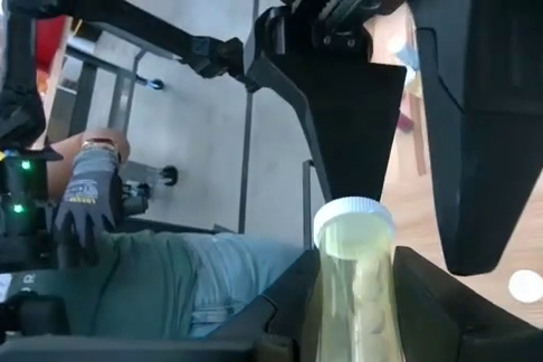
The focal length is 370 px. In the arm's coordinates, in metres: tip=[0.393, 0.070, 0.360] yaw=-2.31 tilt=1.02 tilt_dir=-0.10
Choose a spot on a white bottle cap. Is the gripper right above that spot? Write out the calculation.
White bottle cap: pixel (350, 206)
Where the gripper would land: (350, 264)
Error right in the picture ≈ 0.005 m
Error up in the picture ≈ 0.015 m
Picture right, in the arm's axes = (cos(yaw), sin(yaw)) = (cos(-2.31), sin(-2.31)) = (-0.674, -0.739)
Picture up, in the arm's axes = (-sin(yaw), cos(yaw)) = (0.739, -0.674)
Move = error right × picture right + error up × picture up = 0.005 × (-0.674, -0.739) + 0.015 × (0.739, -0.674) = (0.008, -0.014) m
Target = tip + move = (0.393, 0.070) + (0.008, -0.014) = (0.401, 0.056) m
Distance to move = √(0.008² + (-0.014)²) = 0.016 m
Lined up (within 0.02 m)? 0.016 < 0.02, so yes
